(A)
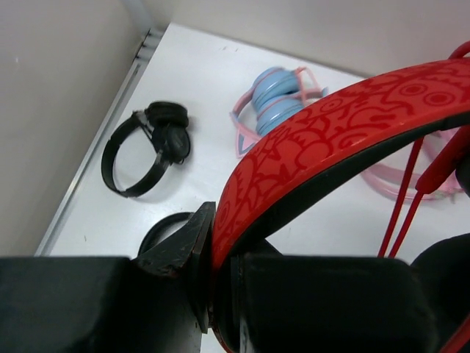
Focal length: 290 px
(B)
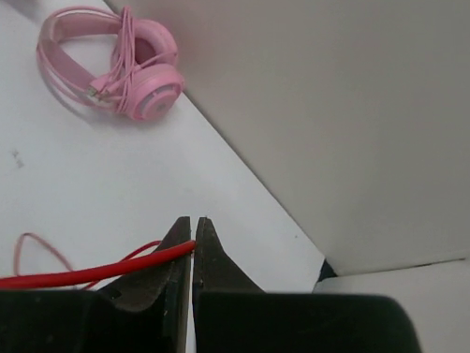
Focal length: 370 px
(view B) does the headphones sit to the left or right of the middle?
left
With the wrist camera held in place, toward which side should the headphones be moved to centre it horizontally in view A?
right
